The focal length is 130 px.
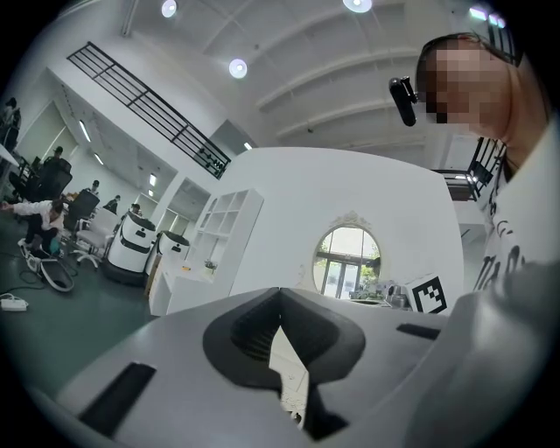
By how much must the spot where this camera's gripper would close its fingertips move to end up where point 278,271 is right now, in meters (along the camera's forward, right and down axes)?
(1.003, -0.016, 0.372)

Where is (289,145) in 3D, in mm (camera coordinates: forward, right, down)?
(5134, 408, -3293)

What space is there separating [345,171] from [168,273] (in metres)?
2.026

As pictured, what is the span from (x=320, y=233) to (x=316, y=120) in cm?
473.3

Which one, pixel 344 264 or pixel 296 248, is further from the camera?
pixel 296 248

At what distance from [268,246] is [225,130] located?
454.8 cm

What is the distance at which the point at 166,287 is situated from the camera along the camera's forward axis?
1.015m

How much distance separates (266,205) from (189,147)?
2.964m

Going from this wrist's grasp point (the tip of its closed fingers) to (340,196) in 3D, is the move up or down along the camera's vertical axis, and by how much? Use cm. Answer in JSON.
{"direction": "up", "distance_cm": 29.4}

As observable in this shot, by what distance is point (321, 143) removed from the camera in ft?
15.086

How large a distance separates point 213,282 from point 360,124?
572.3 cm

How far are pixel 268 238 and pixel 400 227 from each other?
115.5 centimetres

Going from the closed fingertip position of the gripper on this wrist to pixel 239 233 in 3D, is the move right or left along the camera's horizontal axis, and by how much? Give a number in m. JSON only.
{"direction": "left", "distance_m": 0.449}

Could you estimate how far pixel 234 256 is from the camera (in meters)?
1.354

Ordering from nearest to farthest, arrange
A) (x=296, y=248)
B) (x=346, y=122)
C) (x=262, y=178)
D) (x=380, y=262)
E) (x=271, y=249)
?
(x=380, y=262)
(x=296, y=248)
(x=271, y=249)
(x=262, y=178)
(x=346, y=122)

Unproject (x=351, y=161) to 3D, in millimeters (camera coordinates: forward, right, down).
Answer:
(1229, 761, -656)

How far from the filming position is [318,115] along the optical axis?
368.9cm

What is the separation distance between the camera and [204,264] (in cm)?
160.3

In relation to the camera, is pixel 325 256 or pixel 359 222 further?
pixel 325 256

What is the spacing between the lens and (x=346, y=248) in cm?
89.1

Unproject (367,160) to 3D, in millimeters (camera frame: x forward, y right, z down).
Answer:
(1122, 885, -634)

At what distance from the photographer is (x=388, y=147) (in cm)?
367.8

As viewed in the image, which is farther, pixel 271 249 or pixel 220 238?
pixel 220 238

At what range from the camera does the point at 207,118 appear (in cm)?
304.8

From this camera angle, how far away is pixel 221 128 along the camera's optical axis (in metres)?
3.650

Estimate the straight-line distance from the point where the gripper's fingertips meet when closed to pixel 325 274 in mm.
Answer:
888

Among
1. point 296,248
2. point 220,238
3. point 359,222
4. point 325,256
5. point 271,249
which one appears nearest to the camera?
point 359,222
